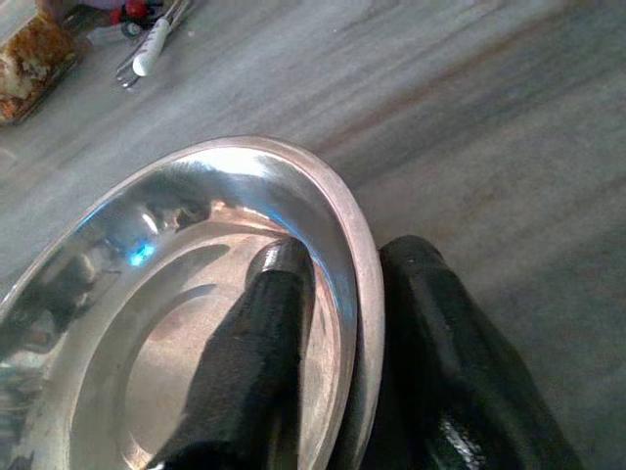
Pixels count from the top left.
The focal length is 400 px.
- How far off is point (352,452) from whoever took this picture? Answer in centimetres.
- 6.3 centimetres, roughly.
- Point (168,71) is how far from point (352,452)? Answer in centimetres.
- Just about 26.1 centimetres.
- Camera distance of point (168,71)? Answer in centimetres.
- About 26.0 centimetres.
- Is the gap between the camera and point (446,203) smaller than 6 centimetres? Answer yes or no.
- no
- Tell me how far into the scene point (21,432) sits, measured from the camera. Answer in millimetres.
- Around 139 millimetres.
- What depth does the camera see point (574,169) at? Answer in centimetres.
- The camera is 9.8 centimetres from point (574,169).
